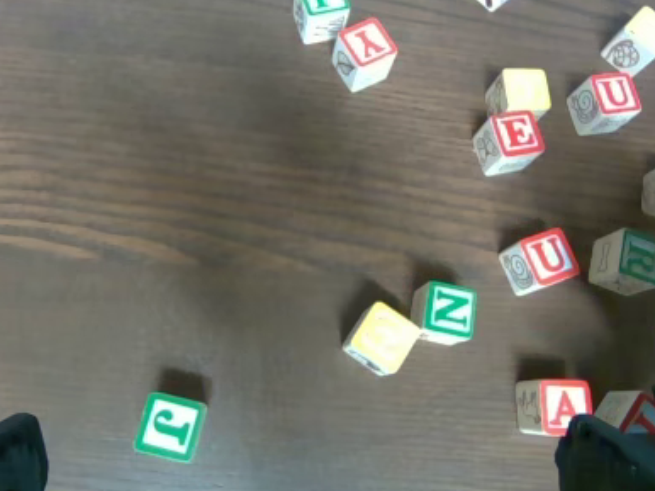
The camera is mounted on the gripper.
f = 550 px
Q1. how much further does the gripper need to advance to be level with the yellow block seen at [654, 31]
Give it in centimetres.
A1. 34.3 cm.

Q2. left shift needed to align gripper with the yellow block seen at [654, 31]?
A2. No.

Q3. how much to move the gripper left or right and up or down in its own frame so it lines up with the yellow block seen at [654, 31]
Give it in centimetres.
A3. Right by 25.0 cm, up by 4.3 cm.

